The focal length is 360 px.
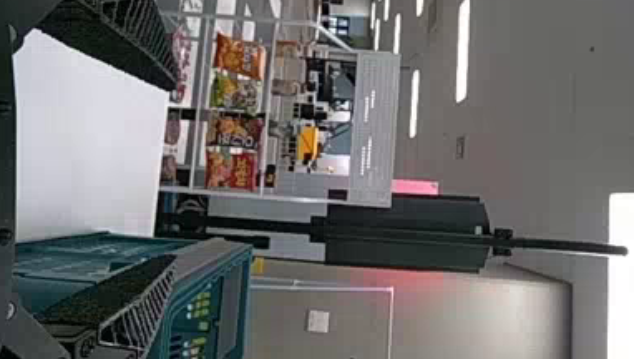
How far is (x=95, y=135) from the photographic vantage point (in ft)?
1.772

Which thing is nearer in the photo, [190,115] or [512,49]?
[190,115]

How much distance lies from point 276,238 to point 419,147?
161.06 inches

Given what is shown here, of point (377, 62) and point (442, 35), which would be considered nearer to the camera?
point (377, 62)

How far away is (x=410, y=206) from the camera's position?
1.608m

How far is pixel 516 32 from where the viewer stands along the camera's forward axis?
326.6 centimetres

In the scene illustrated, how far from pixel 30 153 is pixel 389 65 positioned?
1.445 m

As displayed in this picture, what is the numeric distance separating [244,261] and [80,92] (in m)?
0.340

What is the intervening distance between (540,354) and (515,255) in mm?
853

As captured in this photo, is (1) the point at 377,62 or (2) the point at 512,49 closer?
(1) the point at 377,62

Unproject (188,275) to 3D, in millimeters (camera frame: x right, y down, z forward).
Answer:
(-119, 88, 333)

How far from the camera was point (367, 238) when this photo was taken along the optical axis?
1.515 m

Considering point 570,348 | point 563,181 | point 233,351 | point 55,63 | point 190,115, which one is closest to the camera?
point 55,63

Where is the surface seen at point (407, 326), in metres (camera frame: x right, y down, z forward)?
(0.558, 0.906, 2.230)

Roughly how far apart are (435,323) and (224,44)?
197.4 centimetres

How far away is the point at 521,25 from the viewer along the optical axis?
10.501 feet

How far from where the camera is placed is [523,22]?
3.186 metres

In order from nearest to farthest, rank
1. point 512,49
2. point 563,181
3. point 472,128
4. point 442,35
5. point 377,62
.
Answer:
point 377,62 → point 563,181 → point 512,49 → point 472,128 → point 442,35

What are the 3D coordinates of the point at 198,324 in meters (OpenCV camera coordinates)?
(-0.180, 0.221, 0.549)

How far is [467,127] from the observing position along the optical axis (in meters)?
4.127

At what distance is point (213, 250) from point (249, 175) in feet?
3.833

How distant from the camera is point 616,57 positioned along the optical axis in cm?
209.6

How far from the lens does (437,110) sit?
5145mm
